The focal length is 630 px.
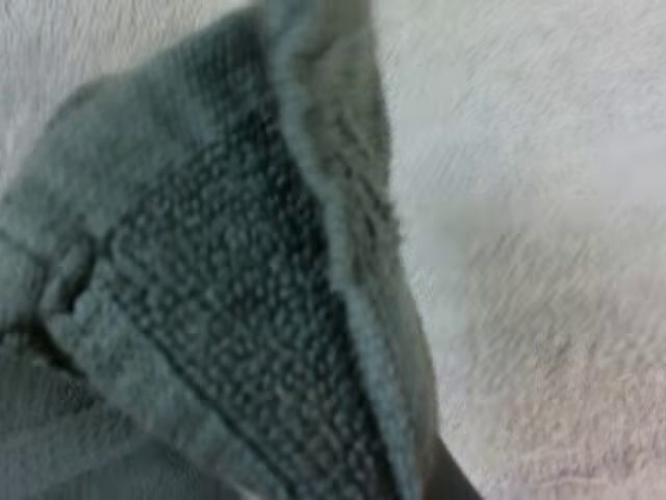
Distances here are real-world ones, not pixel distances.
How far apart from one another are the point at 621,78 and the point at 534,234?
0.279ft

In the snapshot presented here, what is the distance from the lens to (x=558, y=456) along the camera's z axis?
0.34m

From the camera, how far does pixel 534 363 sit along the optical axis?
322 millimetres

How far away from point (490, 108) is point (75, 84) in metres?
0.18

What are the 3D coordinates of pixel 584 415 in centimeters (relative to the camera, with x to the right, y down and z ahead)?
(12.5, 8.1, 33.6)

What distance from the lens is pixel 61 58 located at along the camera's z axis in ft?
0.82

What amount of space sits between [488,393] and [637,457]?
102 millimetres

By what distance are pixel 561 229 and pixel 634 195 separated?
0.139 ft

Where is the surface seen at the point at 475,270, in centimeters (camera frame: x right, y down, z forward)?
(6.2, 0.4, 30.5)

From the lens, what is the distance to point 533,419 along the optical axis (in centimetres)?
32.8

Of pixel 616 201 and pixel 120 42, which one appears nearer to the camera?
pixel 120 42

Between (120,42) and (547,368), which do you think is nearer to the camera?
(120,42)

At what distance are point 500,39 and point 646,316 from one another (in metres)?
0.16

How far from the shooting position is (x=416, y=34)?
0.28 metres

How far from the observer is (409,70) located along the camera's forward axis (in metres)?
0.28

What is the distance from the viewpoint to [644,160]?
0.32 metres

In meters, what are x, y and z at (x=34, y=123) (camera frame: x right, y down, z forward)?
(-0.122, -0.054, 0.251)

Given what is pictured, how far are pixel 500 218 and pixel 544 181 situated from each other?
28 millimetres

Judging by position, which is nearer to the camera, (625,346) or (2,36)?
(2,36)

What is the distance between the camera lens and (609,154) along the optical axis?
312 mm

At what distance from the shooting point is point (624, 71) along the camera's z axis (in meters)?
0.31
